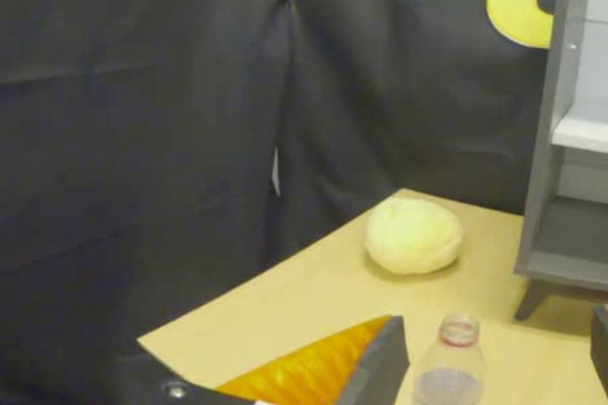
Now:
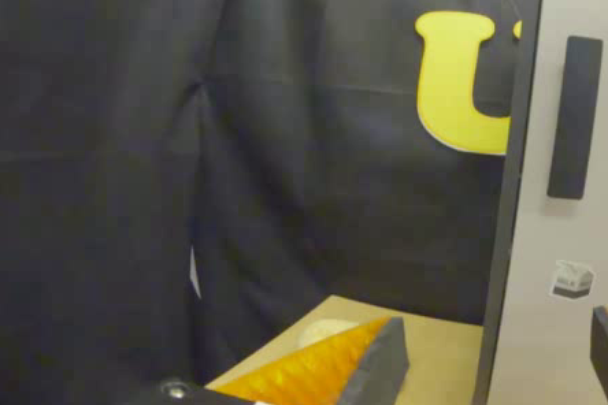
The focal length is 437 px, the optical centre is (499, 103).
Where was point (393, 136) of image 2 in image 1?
[466, 33]
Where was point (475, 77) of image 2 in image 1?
out of view
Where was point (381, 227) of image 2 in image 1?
[452, 117]
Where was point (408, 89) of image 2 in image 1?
out of view
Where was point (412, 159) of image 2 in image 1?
[482, 54]
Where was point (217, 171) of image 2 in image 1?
[301, 74]
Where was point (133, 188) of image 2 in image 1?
[223, 88]
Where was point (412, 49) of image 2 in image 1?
out of view
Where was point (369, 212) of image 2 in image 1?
[442, 104]
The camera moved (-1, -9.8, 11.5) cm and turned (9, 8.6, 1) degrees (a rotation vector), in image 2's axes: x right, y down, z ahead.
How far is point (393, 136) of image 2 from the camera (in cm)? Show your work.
In image 1: (466, 33)
Lens distortion: too large to triangulate
Depth: about 87.8 cm
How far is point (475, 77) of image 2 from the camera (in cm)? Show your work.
In image 1: out of view, so can't triangulate
Depth: about 88.4 cm
